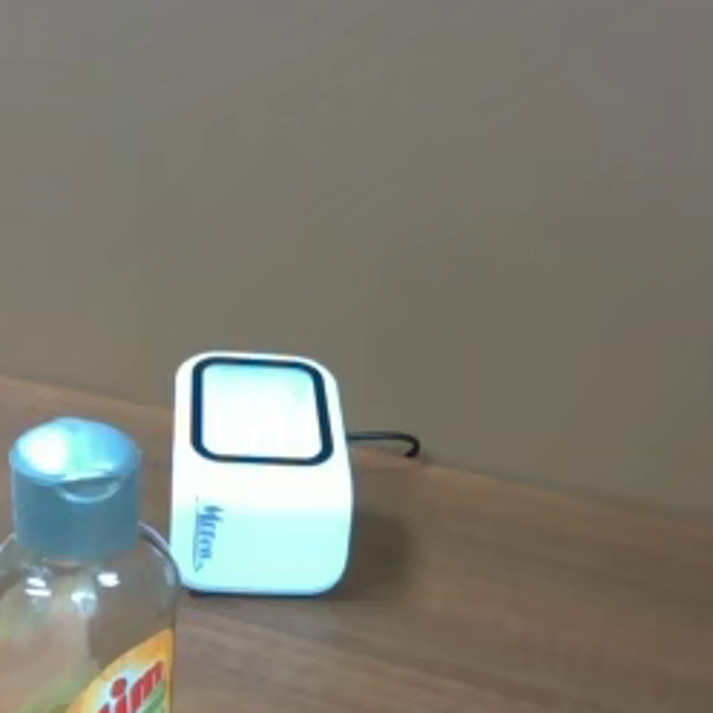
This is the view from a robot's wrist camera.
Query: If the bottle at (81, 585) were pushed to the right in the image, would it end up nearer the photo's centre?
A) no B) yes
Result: B
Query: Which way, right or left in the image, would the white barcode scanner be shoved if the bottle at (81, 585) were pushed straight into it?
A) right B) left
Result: A
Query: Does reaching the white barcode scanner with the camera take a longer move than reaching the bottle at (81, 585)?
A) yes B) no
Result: A
